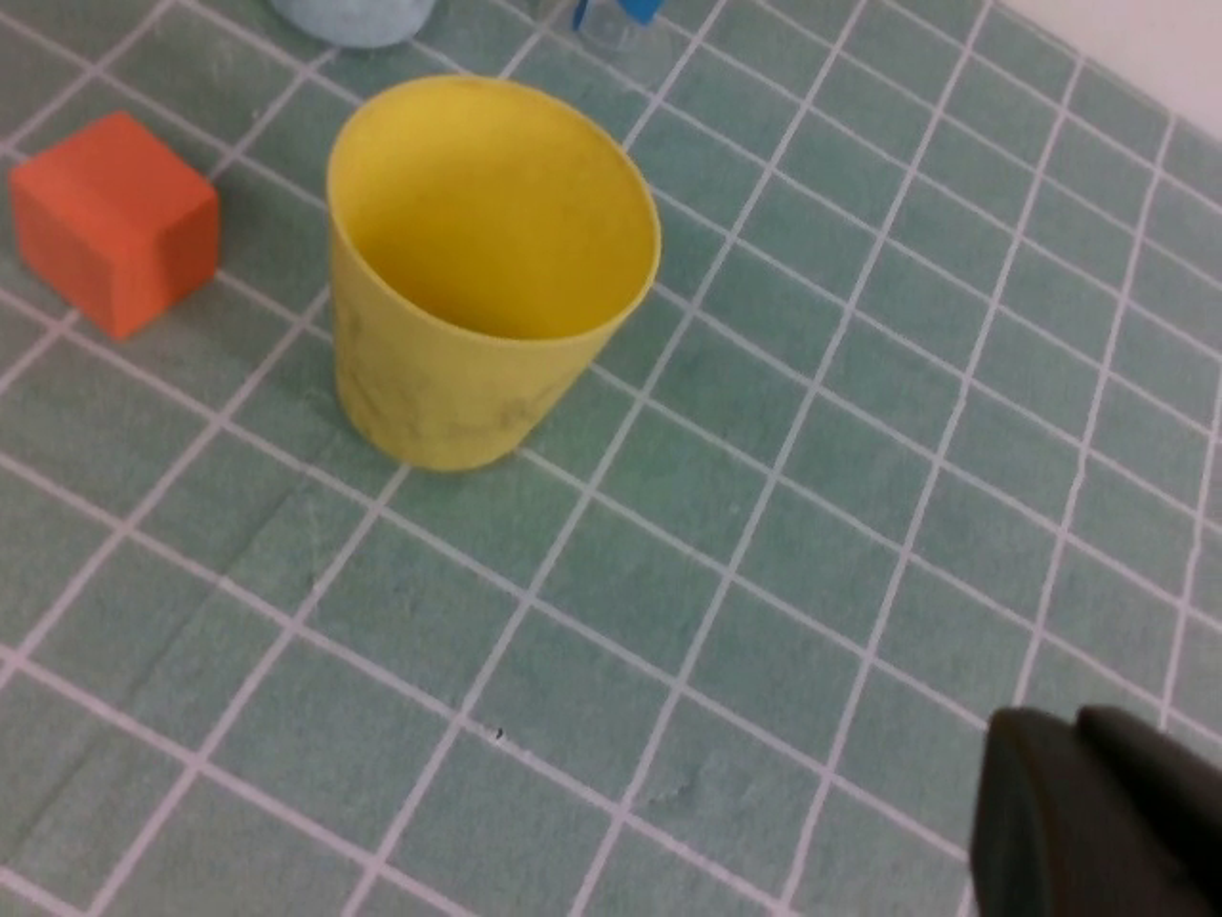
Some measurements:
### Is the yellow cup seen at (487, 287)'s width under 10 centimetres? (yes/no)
yes

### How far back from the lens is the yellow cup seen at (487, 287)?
Maybe 13.5 inches.

